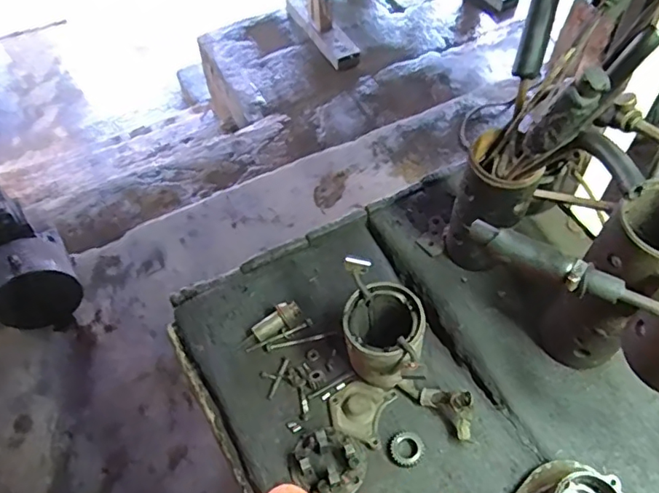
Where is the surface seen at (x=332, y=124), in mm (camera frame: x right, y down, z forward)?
(21, -559, 2584)

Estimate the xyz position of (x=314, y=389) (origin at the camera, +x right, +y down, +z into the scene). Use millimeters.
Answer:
(-16, 167, 620)

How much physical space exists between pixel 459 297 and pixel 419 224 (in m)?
0.123

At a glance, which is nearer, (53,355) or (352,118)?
(53,355)

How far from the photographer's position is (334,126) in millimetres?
2584

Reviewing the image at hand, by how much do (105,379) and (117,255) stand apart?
40.7cm

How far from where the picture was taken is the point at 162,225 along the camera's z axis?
188.5 centimetres

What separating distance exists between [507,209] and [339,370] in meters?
0.268

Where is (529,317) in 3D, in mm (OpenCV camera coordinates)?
(246, 88, 642)

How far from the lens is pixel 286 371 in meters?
0.631

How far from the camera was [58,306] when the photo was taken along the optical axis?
63.48 inches

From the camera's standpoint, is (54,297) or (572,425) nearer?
(572,425)

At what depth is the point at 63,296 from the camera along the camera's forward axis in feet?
5.223

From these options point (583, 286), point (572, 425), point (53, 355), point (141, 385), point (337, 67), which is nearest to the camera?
point (583, 286)

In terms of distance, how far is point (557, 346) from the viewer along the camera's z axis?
60.6 cm

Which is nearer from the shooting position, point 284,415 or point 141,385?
point 284,415

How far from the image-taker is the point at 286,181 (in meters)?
2.014

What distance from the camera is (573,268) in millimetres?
406

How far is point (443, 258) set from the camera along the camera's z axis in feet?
2.317

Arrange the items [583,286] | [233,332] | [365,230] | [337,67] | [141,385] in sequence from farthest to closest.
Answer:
[337,67] > [141,385] > [365,230] > [233,332] > [583,286]

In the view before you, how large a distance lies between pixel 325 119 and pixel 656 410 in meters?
2.179

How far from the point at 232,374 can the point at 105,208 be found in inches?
75.11

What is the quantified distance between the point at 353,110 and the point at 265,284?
205.7cm
